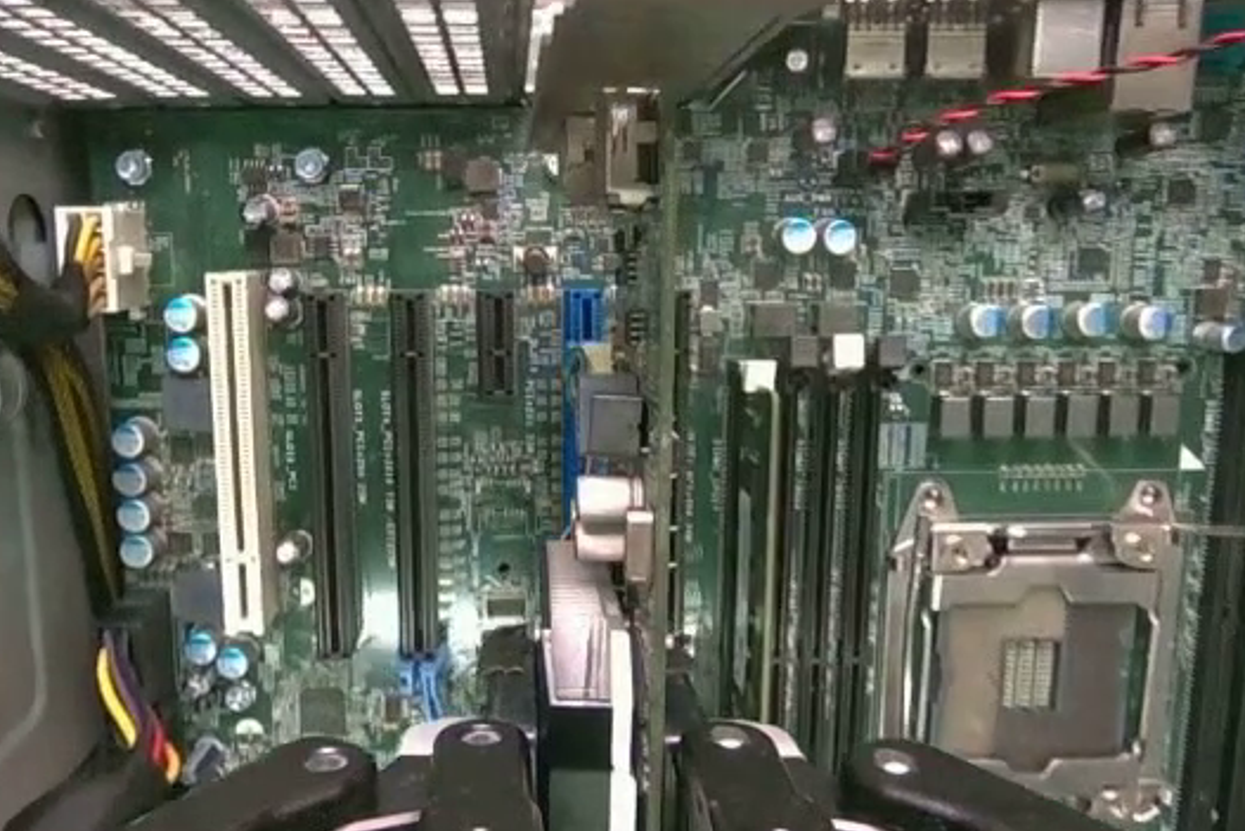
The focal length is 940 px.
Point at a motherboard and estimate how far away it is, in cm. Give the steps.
Location: (936, 413)
Edge pixels: (108, 353), (1217, 439)
Size in pixels = √((1217 − 108)² + (439 − 353)²) = 1112 px
Real size ≈ 27.4 cm
Distance from the camera = focal length × real size ÷ size in pixels = 940 × 27.4 ÷ 1112 = 23.2 cm
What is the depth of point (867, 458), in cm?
22.6
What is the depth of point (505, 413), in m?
0.227
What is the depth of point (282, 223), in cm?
21.9
